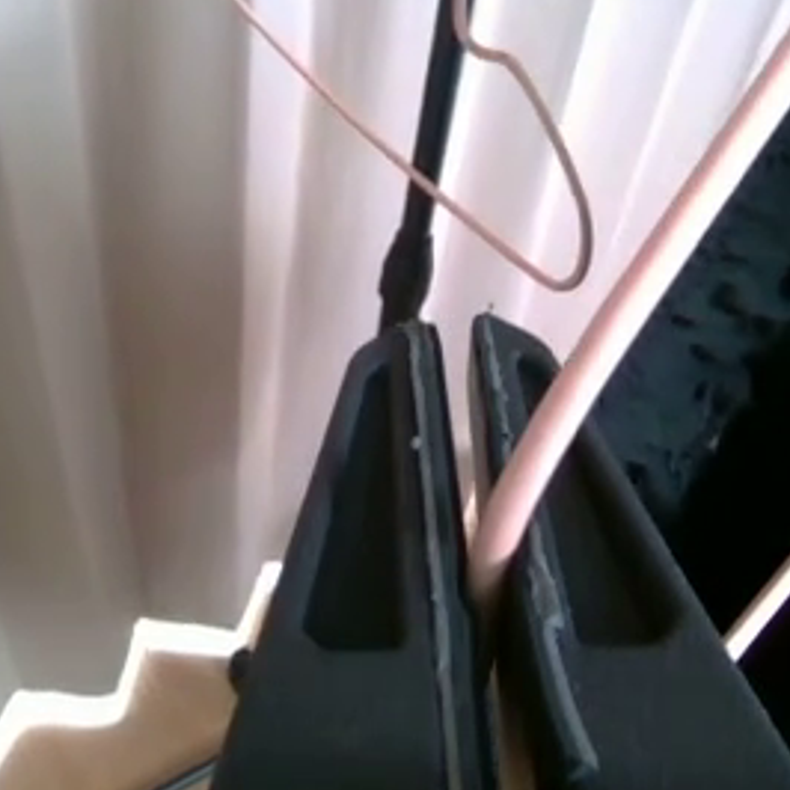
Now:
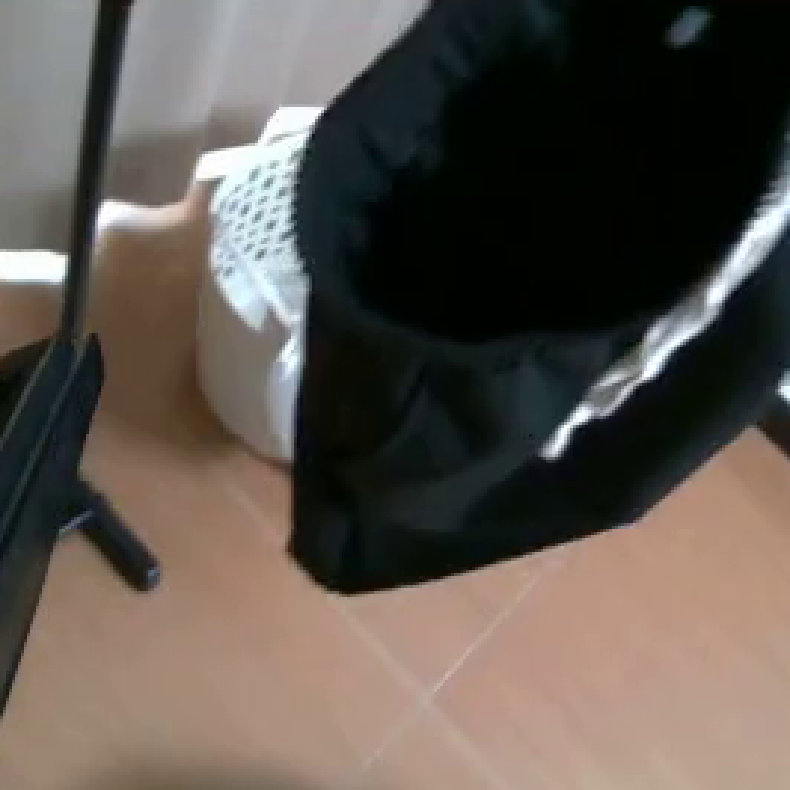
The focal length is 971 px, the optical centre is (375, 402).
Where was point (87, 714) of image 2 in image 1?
out of view
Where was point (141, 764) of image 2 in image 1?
out of view
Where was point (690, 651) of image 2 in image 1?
out of view
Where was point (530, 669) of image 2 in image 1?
out of view
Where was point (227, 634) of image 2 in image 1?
out of view
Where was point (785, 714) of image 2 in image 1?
out of view
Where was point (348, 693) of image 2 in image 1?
out of view
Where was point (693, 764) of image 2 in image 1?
out of view
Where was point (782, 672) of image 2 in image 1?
out of view
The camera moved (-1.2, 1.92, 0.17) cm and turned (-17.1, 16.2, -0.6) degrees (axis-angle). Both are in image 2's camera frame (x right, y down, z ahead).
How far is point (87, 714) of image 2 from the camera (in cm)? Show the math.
Same point in image 1: out of view, so can't triangulate
Depth ≈ 110.2 cm
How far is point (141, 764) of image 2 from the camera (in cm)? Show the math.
Same point in image 1: out of view, so can't triangulate
Depth ≈ 108.4 cm
